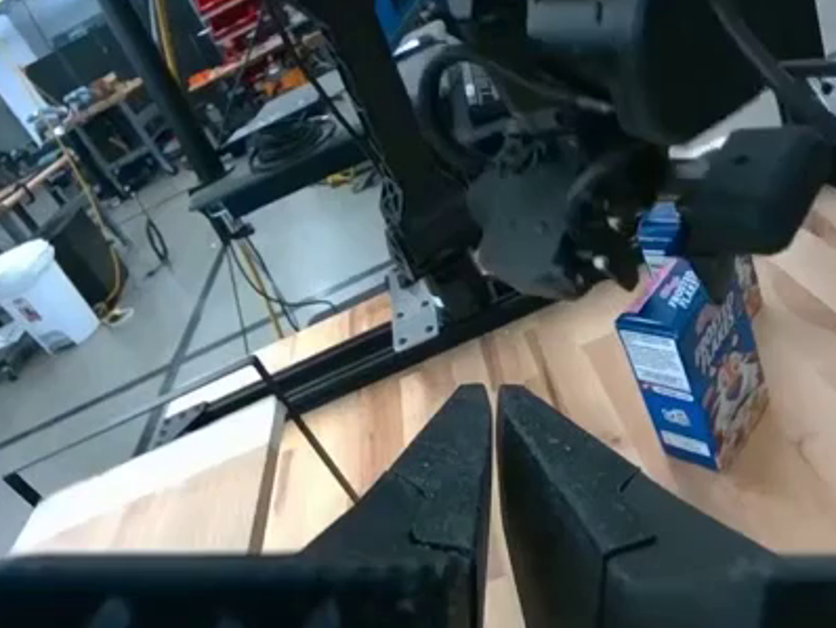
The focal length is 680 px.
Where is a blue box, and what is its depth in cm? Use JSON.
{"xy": [687, 339], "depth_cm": 38.8}
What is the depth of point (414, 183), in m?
0.595
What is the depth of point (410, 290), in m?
0.778
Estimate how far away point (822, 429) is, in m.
0.428
